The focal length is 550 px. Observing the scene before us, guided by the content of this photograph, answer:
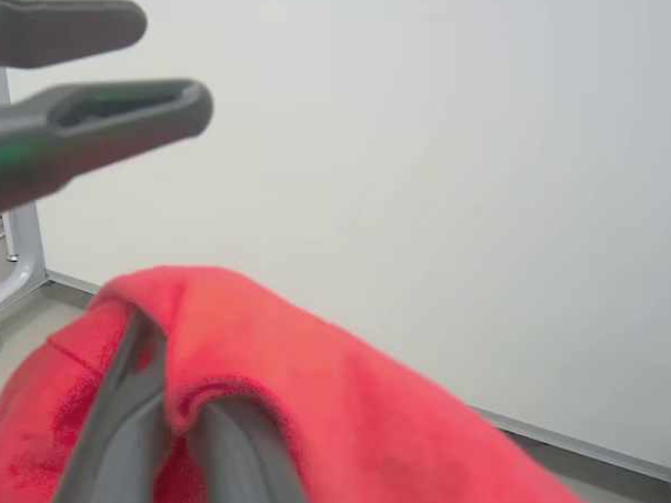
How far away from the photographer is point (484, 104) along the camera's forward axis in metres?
0.597

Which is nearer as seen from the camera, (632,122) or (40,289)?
(632,122)

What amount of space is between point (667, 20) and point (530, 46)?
102mm

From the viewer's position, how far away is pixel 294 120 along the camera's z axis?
649 mm

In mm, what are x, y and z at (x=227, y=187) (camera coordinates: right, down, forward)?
(-140, -85, 708)

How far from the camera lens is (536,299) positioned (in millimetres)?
672

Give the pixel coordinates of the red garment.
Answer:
(367, 435)

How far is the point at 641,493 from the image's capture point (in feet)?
2.565

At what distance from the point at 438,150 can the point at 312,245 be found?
0.187m

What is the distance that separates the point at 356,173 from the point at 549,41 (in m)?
0.217

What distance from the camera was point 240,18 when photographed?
2.010 feet

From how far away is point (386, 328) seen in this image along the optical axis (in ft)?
2.415

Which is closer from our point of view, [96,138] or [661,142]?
[96,138]

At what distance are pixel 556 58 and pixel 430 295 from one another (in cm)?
27.9

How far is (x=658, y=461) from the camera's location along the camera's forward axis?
72.2cm

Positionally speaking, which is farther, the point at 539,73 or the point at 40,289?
the point at 40,289

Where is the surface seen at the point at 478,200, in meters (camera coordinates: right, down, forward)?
(0.145, -0.053, 0.640)

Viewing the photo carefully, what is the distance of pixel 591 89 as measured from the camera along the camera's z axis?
571mm
